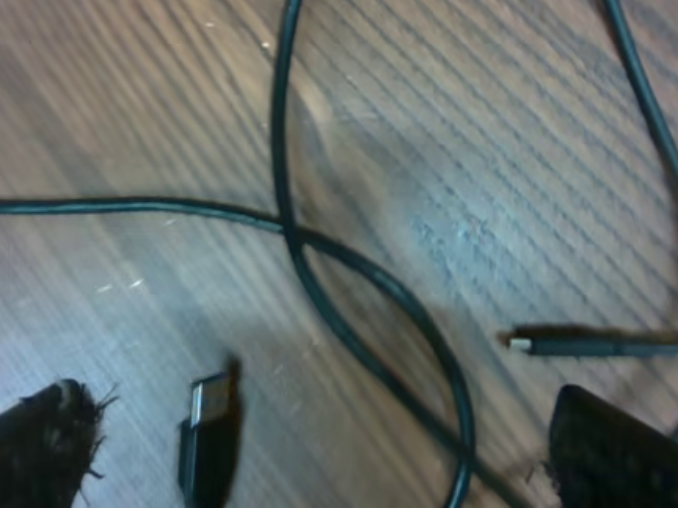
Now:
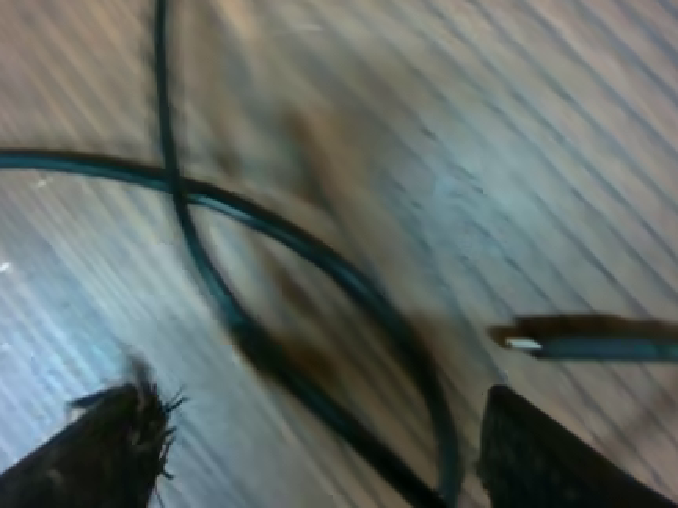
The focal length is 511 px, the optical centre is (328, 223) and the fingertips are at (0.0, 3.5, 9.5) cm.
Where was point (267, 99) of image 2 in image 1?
[335, 165]
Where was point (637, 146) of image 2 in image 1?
[601, 202]
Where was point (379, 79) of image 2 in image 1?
[415, 152]
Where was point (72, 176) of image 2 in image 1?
[192, 217]
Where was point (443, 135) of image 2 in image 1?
[460, 192]
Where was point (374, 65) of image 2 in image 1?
[412, 142]
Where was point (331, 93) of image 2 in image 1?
[381, 161]
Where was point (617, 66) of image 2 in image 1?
[584, 146]
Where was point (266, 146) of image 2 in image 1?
[334, 198]
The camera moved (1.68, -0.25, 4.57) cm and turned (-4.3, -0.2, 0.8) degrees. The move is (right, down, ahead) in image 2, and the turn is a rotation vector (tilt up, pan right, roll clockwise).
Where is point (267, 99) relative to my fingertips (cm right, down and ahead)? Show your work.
In image 1: (335, 165)
Lens distortion: small
Corrected for the turn = (335, 165) rotated by (4.3, 0.2, -0.8) degrees = (336, 126)
Parallax in x = 336 - 267 = 69 px
Pixels from centre = 336 - 328 = 8 px
Depth = (focal length * move right - pixels from centre * move ahead) / parallax = (511 * 1.68 - 8 * 4.57) / 69 = (858.48 - 36.56) / 69 = 821.92 / 69 = 11.9 cm
Right of the camera = (x - centre x) * depth / focal length = (267 - 328) * 11.9 / 511 = -1.4 cm
Down from the camera = (y - centre y) * depth / focal length = (99 - 223) * 11.9 / 511 = -2.9 cm
Offset = (right, down, depth) - fingertips = (-1.4, -2.9, 11.9) - (0.0, 3.5, 9.5) = (-1.4, -6.4, 2.4) cm
Between the fingers? no
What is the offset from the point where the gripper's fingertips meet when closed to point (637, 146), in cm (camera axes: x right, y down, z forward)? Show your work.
In image 1: (601, 202)
Lens distortion: small
Corrected for the turn = (601, 202) rotated by (4.3, 0.2, -0.8) degrees = (604, 159)
Parallax in x = 604 - 637 = -33 px
Pixels from centre = 604 - 328 = 276 px
Depth = (focal length * move right - pixels from centre * move ahead) / parallax = (511 * 1.68 - 276 * 4.57) / (-33) = (858.48 - 1261.32) / (-33) = -402.84 / (-33) = 12.2 cm
Right of the camera = (x - centre x) * depth / focal length = (637 - 328) * 12.2 / 511 = 7.4 cm
Down from the camera = (y - centre y) * depth / focal length = (146 - 223) * 12.2 / 511 = -1.8 cm
Offset = (right, down, depth) - fingertips = (7.4, -1.8, 12.2) - (0.0, 3.5, 9.5) = (7.4, -5.3, 2.7) cm
Between the fingers? no
